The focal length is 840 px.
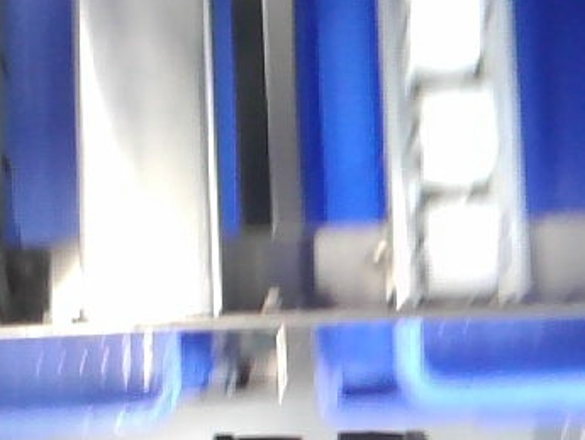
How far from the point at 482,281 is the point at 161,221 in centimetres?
10.2

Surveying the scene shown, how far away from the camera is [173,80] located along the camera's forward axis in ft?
0.812

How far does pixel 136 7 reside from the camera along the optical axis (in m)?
0.249

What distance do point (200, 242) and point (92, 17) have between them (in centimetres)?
7.1

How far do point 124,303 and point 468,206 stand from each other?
108 millimetres

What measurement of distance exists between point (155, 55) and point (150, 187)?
0.040m

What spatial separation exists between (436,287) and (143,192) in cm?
9.5

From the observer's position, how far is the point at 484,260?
0.859ft

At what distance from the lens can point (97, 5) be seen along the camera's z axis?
246mm

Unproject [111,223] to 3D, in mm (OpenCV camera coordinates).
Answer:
(-53, 1, 244)

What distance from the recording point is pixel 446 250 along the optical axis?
260 mm

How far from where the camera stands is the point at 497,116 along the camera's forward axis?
10.37 inches

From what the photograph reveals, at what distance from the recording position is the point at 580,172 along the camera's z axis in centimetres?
76.8

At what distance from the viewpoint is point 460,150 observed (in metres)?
0.260

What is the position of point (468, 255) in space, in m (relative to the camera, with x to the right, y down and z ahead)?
(0.056, 0.011, 0.261)

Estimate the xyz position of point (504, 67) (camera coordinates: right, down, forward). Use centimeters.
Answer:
(6.7, -4.9, 26.7)

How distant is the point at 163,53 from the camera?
249mm
